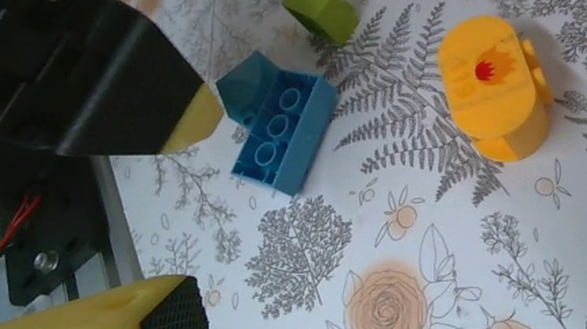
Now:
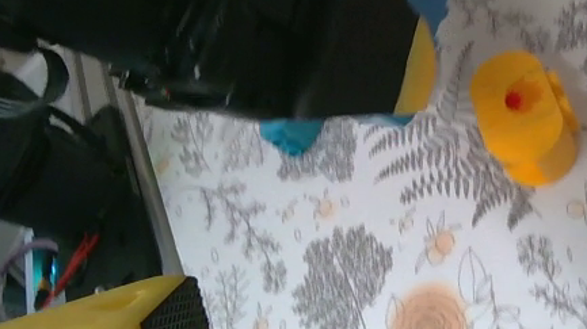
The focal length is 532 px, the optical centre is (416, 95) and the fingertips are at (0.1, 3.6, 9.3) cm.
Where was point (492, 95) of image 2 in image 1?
[462, 63]
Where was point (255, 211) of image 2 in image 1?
[208, 176]
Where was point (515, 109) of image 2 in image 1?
[485, 79]
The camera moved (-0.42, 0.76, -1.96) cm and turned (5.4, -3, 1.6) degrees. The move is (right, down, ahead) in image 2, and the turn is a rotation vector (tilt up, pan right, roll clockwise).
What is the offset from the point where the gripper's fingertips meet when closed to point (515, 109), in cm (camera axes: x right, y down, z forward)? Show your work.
In image 1: (485, 79)
Lens distortion: small
With the camera's turn undone = (485, 79) rotated by (-5.4, 3, -1.6) degrees = (514, 127)
Parallax in y = 127 - 109 = 18 px
Pixels from centre = 127 - 95 = 32 px
Depth = (focal length * move down - pixels from centre * move ahead) / parallax = (532 * 0.76 - 32 * (-1.96)) / 18 = (404.32 - (-62.72)) / 18 = 467.04 / 18 = 25.9 cm
Right of the camera = (x - centre x) * depth / focal length = (515 - 416) * 25.9 / 532 = 4.8 cm
Down from the camera = (y - centre y) * depth / focal length = (109 - 95) * 25.9 / 532 = 0.7 cm
From the fingertips = (right, down, depth) - fingertips = (4.8, 0.7, 25.9) - (0.1, 3.6, 9.3) = (4.7, -2.9, 16.6) cm
Would the fingertips close on that exact spot? no
